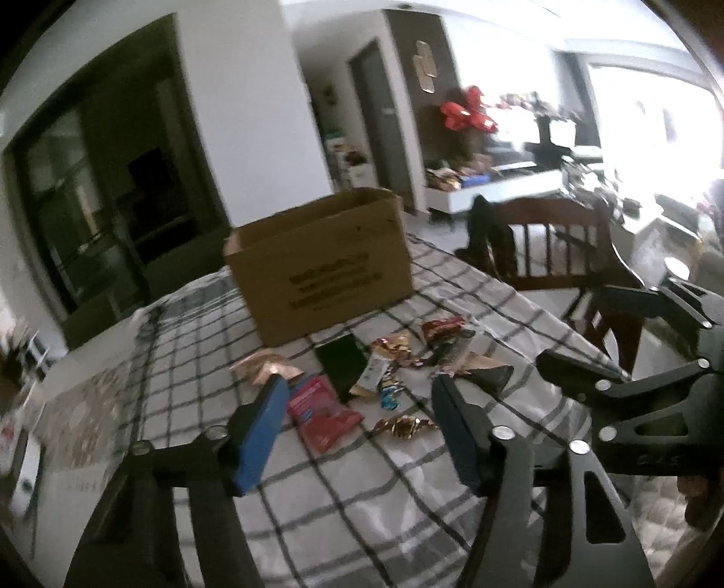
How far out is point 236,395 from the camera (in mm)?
324

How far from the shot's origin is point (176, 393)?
34.7cm

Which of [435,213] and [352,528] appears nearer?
[352,528]

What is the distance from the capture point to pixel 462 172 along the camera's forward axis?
2.219 metres

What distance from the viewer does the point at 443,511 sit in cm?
16.7

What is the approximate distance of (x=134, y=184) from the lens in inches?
47.21

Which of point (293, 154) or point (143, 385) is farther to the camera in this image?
point (293, 154)

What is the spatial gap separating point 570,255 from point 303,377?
0.634m

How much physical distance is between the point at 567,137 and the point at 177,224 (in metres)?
4.303

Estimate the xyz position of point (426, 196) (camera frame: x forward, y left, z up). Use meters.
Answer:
(2.488, -0.650, 1.069)

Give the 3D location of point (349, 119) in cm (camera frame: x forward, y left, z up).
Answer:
(330.0, 13.0, 266.7)

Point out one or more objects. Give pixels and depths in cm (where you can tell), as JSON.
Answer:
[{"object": "gold-wrapped sweet", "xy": [403, 425], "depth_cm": 23.1}, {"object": "dark green packet", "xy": [344, 362], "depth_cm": 32.5}, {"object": "open cardboard box", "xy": [317, 263], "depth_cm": 33.8}, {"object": "red packet", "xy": [324, 416], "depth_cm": 25.5}, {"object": "patterned mat", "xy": [82, 421]}]

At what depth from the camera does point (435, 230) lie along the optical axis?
2454mm

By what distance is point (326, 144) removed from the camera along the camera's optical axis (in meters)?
3.656

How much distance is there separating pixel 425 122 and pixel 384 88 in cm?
74.3

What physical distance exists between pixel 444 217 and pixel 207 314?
92.42 inches

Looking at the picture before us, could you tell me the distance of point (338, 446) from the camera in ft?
0.789

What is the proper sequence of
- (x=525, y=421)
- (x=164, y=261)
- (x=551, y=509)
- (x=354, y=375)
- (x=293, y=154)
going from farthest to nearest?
1. (x=293, y=154)
2. (x=164, y=261)
3. (x=354, y=375)
4. (x=525, y=421)
5. (x=551, y=509)
